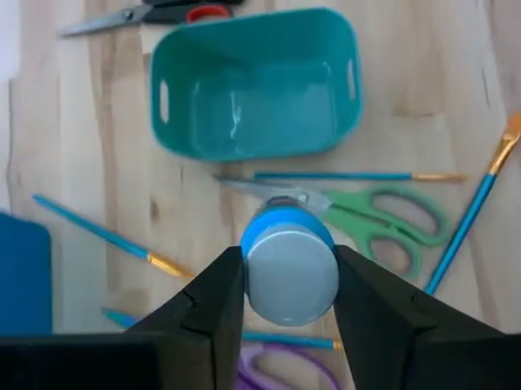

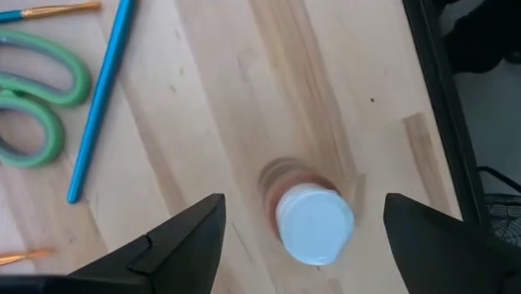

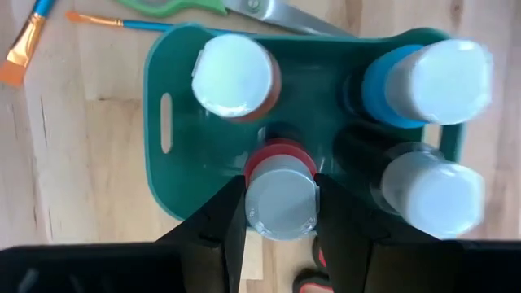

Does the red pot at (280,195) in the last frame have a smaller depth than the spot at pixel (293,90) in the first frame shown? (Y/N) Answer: Y
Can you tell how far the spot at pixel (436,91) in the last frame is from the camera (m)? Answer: 0.082 m
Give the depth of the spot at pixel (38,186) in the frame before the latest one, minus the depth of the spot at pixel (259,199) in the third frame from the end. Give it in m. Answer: -0.101 m
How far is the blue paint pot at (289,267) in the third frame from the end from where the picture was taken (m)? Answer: 0.094 m
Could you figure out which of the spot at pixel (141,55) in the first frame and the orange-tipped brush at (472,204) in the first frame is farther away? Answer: the spot at pixel (141,55) in the first frame
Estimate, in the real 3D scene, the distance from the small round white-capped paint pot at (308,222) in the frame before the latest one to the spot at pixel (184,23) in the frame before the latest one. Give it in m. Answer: 0.149 m
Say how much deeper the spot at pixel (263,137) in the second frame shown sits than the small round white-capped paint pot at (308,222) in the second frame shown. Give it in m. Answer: 0.097 m
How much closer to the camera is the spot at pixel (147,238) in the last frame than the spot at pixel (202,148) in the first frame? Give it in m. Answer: 0.103 m
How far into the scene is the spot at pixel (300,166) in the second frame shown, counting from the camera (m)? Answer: 0.213 m
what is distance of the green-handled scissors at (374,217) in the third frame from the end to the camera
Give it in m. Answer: 0.285 m
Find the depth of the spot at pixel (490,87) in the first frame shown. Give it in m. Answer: 0.293 m
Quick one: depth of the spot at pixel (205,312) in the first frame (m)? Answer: 0.065 m
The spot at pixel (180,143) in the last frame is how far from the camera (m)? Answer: 0.166 m
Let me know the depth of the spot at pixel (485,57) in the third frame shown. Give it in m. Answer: 0.080 m
